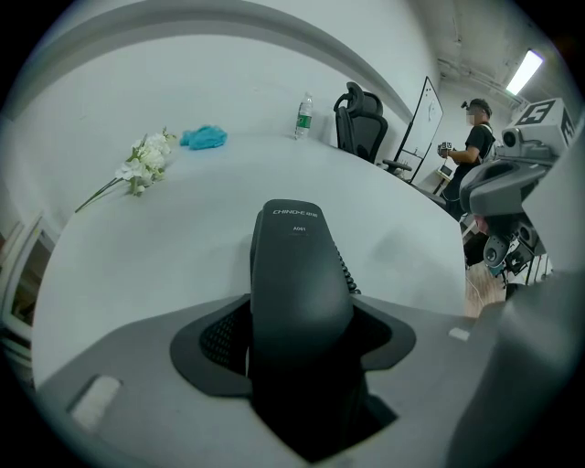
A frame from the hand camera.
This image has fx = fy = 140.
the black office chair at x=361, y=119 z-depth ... 73.7 cm.
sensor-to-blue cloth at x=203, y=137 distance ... 36.7 cm.
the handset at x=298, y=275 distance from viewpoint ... 8.6 cm.
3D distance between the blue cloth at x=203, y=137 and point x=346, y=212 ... 51.6 cm.
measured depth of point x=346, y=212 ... 20.9 cm.
